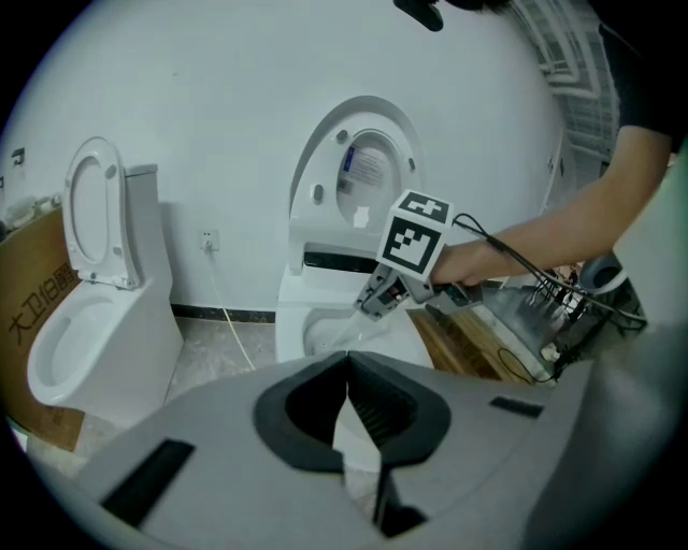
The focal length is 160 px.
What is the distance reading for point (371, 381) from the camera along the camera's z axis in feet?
0.263

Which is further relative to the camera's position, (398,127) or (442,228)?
(398,127)

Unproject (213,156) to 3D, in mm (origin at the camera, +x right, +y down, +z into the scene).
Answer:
(-409, -370, 356)

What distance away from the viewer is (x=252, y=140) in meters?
0.370

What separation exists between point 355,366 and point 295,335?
0.276 metres

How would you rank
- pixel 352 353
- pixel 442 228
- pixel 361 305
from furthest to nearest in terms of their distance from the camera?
pixel 361 305 > pixel 442 228 > pixel 352 353

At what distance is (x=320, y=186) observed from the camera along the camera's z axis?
33.8 cm

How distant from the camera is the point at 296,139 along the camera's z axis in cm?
40.5

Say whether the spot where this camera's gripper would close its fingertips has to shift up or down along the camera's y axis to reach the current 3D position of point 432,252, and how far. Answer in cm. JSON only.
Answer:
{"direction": "up", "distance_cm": 7.5}

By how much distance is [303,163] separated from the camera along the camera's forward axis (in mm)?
325

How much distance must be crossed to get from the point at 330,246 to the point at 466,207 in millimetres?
795

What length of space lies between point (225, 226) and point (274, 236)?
184 mm

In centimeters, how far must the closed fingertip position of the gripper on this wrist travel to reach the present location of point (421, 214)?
13.7

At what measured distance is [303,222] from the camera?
1.158ft

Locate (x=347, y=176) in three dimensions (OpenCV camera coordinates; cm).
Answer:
(1.0, -28.2, 42.6)

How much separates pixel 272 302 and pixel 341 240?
0.501 metres

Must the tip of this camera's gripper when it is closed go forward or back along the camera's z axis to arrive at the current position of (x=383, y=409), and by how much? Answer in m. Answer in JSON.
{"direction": "back", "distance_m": 0.041}

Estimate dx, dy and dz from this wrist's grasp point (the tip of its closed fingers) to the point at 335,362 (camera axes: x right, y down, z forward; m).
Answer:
(-0.013, 0.001, -0.017)

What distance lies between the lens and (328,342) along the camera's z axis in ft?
1.659

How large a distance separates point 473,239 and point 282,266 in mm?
1099

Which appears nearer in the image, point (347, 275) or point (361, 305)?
point (361, 305)

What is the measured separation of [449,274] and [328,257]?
31.2 cm

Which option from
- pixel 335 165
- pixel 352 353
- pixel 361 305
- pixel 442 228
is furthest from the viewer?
pixel 335 165

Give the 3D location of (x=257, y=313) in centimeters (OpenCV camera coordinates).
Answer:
(-42.0, 18.9, 71.9)

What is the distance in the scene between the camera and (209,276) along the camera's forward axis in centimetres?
56.2

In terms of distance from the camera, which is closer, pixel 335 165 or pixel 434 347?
pixel 335 165

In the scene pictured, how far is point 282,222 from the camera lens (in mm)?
540
